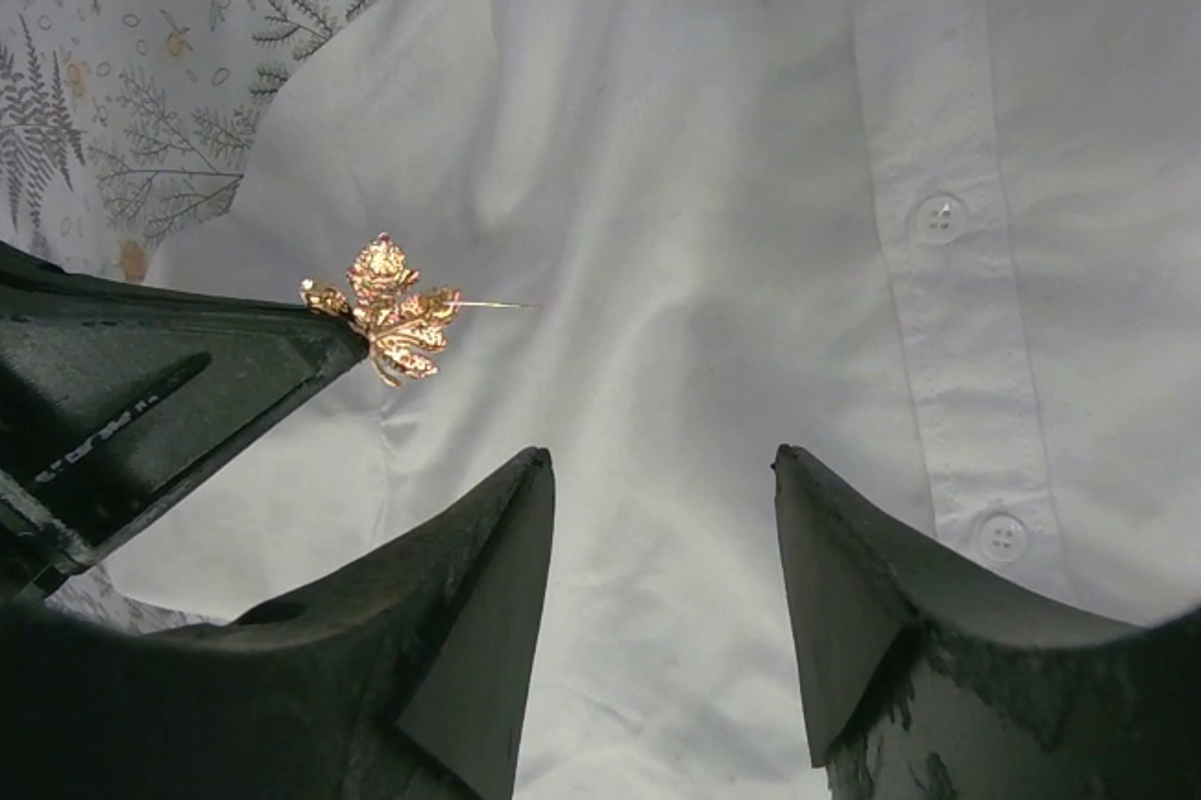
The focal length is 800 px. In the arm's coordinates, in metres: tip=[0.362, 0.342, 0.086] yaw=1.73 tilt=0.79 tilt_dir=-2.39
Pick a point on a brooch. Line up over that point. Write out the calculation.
Brooch: pixel (390, 311)
Spot straight below the gripper: (804, 372)
Error right in the picture ~ -0.098 m
Error up in the picture ~ 0.018 m
Picture right, in the arm's axes = (cos(yaw), sin(yaw)) = (cos(1.73), sin(1.73)) = (-0.159, 0.987)
Picture up, in the arm's axes = (-sin(yaw), cos(yaw)) = (-0.987, -0.159)
Move = error right * picture right + error up * picture up = -0.098 * (-0.159, 0.987) + 0.018 * (-0.987, -0.159) = (-0.002, -0.100) m
Target = tip + move = (0.362, 0.342) + (-0.002, -0.100) = (0.360, 0.242) m
Distance to move = sqrt((-0.002)**2 + (-0.100)**2) = 0.100 m
Lined up before the move (within 0.02 m)? 0.100 >= 0.02, so no
